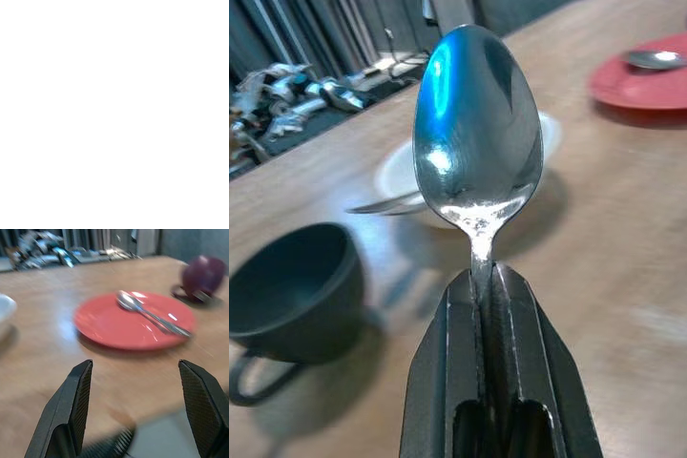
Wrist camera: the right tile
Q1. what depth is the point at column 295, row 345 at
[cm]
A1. 21.6 centimetres

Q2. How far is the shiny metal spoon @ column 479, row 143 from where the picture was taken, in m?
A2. 0.126 metres

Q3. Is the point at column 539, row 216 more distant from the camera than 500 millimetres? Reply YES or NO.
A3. NO

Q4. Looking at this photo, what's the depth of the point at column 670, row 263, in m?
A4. 0.225 metres

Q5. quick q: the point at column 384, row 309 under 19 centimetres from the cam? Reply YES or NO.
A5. NO

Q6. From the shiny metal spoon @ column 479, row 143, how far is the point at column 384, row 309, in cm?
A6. 17.1 centimetres

